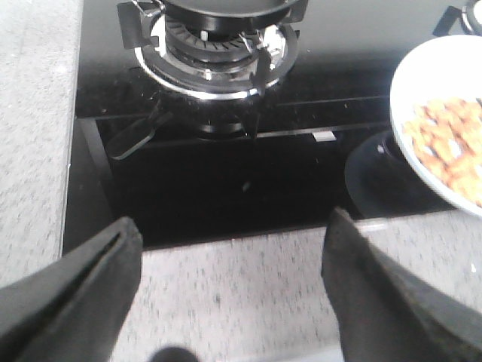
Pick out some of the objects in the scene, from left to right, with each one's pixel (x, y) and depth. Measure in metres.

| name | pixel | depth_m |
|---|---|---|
| black gas stove | [196, 121] | 0.358 |
| white bowl | [451, 65] | 0.344 |

